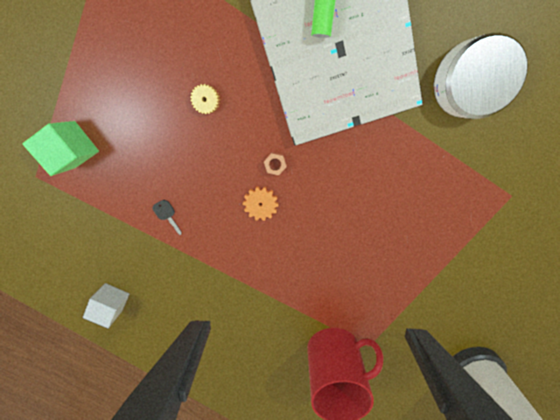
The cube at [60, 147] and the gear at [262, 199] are 25 cm apart.
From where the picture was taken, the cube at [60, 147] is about 34 cm away.
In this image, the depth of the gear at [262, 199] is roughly 40 cm.
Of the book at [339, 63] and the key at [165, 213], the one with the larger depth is the key.
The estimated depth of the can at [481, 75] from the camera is 31 cm.
